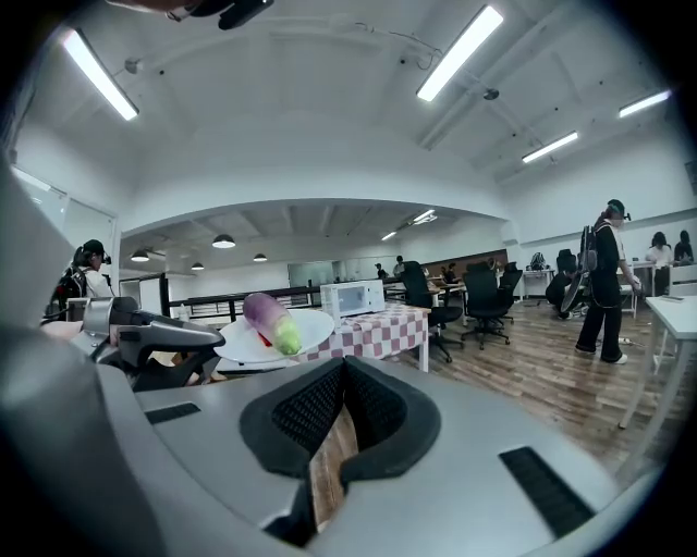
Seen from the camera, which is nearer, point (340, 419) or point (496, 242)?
point (340, 419)

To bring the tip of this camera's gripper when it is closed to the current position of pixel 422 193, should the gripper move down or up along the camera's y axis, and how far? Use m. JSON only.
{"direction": "up", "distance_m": 1.511}

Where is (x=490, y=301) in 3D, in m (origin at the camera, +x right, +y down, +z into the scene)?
(2.087, 0.367, 1.925)

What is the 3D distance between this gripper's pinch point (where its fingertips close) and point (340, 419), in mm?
1387

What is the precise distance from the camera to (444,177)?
8.907 ft

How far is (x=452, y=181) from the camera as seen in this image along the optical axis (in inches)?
108.86

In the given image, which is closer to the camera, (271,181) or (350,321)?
(350,321)

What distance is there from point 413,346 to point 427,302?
43.28 inches

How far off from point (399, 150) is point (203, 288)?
7795mm

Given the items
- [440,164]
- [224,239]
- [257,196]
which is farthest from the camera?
[224,239]

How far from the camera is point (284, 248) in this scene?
6.27 metres

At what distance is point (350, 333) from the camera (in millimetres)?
960

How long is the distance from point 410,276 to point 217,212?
2.85 metres

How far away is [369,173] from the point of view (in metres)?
2.31

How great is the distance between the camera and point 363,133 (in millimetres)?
2298

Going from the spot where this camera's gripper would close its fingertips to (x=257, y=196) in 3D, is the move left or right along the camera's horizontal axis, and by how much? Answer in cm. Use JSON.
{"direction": "left", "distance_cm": 116.8}

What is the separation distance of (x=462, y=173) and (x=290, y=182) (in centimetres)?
358.0

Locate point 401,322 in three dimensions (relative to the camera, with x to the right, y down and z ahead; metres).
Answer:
(0.370, 0.312, 1.061)

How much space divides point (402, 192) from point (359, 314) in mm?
2195

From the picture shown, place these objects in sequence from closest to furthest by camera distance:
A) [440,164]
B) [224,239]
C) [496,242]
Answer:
[440,164] < [224,239] < [496,242]

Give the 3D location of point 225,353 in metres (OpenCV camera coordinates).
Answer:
(-0.126, 0.080, 0.140)

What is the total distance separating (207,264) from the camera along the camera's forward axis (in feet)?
17.63

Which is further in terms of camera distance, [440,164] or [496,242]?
[496,242]

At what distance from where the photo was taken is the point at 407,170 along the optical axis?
2501 millimetres

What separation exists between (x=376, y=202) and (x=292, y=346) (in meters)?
2.61

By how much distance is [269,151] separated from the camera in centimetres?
194.0

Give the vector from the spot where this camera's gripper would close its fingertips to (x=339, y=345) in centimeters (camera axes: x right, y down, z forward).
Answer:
(-3.7, 35.9, 83.3)
